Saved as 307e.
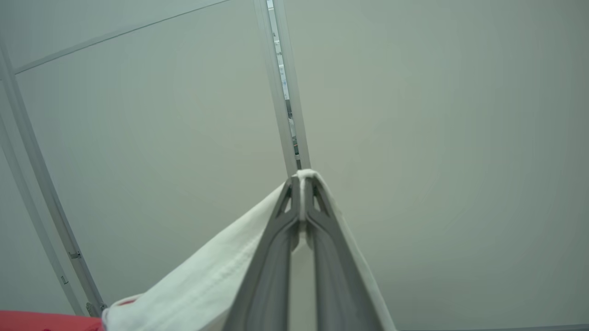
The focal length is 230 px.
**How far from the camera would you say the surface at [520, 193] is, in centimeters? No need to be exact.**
It's about 64 cm away.

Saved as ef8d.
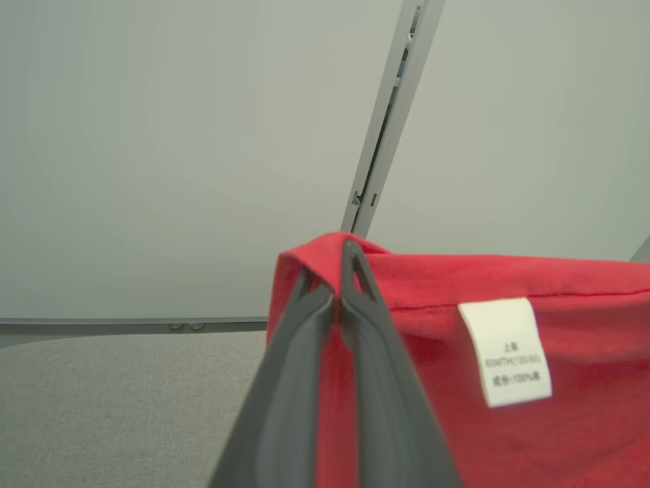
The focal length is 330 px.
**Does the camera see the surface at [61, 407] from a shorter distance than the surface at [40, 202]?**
Yes

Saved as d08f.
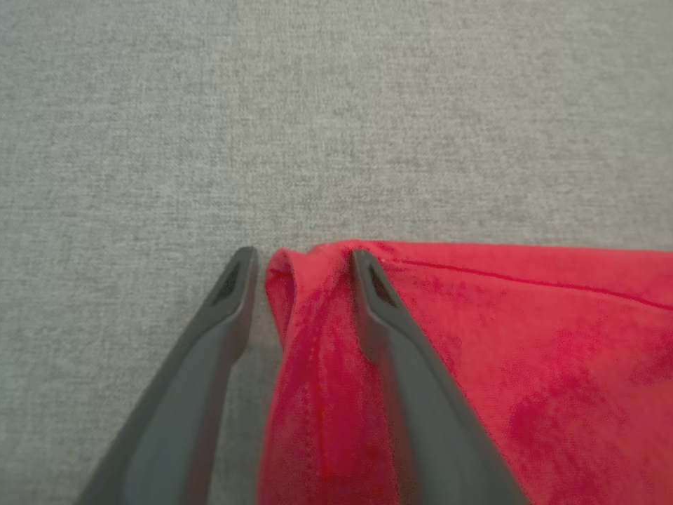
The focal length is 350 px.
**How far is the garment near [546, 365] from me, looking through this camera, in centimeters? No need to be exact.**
10 cm, roughly.

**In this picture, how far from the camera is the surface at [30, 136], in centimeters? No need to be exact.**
That's 10 cm.

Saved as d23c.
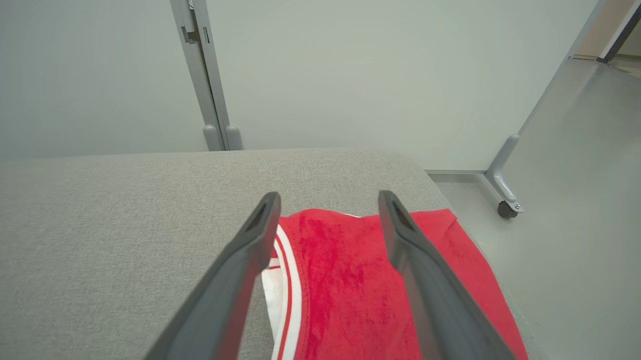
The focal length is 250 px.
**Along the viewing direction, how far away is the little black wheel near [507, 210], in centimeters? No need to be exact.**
86 cm.

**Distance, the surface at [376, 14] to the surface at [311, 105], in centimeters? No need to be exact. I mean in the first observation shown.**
Around 30 cm.

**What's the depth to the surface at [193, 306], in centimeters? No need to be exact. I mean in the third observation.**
Approximately 9 cm.

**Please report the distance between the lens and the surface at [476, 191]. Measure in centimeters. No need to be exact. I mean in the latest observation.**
The camera is 100 cm from the surface at [476, 191].

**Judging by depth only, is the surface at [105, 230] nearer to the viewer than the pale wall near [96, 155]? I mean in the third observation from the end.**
No

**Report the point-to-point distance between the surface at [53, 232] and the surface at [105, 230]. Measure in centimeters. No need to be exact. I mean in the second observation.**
I'd say 10 cm.

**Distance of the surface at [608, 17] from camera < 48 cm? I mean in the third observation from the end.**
No

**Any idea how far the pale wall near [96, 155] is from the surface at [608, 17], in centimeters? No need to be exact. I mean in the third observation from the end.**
Roughly 108 cm.

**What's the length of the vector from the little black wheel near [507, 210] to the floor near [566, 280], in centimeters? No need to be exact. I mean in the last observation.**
My estimate is 26 cm.

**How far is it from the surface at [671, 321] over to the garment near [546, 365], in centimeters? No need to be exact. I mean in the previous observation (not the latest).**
About 4 cm apart.

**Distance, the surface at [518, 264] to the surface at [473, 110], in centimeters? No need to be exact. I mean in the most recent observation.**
Roughly 49 cm in a straight line.

